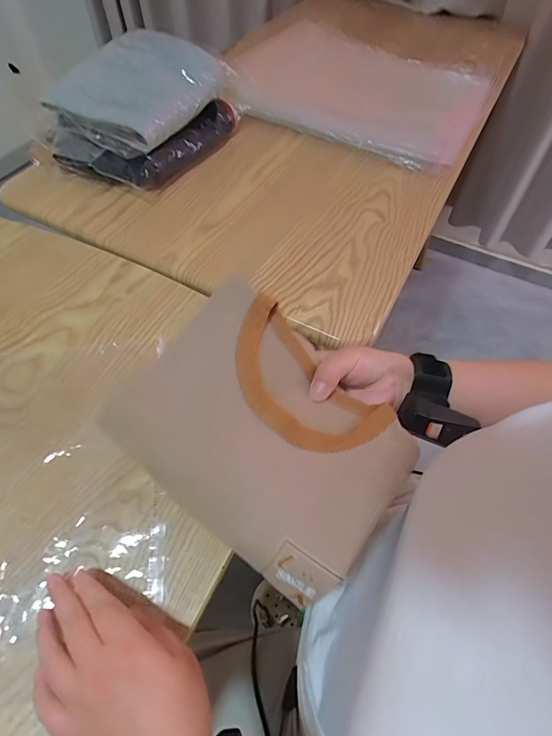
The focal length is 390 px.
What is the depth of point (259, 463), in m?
0.281
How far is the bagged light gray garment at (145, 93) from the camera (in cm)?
55.6
